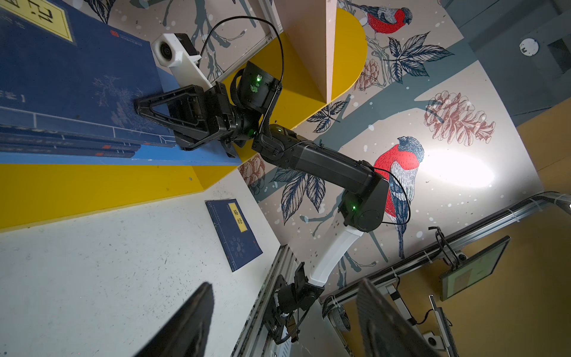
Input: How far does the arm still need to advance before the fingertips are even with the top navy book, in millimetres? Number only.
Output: 137
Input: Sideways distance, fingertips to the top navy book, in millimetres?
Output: left 181
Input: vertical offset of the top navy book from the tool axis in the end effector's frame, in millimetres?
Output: up 86
